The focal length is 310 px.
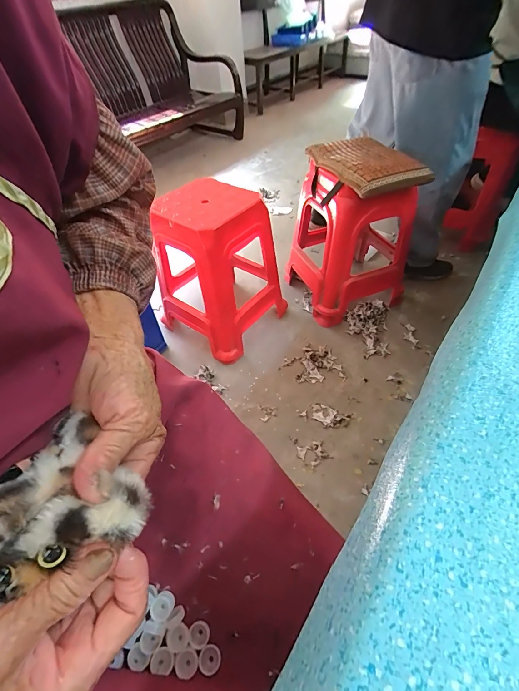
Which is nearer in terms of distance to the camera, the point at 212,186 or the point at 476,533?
the point at 476,533

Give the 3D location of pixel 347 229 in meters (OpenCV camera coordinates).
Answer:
(0.294, -0.388, 1.042)

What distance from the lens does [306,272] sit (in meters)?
1.263

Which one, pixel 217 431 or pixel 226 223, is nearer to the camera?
pixel 217 431

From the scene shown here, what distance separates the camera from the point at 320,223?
64.52 inches

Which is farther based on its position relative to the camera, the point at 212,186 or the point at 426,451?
the point at 212,186

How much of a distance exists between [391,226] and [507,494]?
1.724 meters

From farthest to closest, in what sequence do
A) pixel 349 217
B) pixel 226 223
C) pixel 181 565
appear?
1. pixel 349 217
2. pixel 226 223
3. pixel 181 565

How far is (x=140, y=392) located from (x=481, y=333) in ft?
0.757

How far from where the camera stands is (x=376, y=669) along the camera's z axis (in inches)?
4.23

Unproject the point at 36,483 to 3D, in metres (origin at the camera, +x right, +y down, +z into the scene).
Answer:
(-0.121, 0.075, 0.169)

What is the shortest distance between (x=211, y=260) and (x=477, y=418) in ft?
2.693

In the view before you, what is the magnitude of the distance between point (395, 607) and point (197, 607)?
0.207 m

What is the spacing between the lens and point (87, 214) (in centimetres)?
26.7

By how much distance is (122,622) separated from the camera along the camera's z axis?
0.555ft

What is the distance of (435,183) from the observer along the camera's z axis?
116.7 centimetres

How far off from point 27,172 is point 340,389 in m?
1.025

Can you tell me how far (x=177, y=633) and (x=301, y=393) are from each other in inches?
33.64

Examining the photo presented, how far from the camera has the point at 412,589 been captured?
0.121 metres

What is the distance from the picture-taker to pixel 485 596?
119 mm

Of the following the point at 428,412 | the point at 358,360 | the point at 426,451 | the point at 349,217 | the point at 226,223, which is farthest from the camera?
the point at 358,360

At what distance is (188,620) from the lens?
0.252 meters

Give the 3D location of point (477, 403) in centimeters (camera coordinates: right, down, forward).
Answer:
(11.9, 3.2, 17.1)
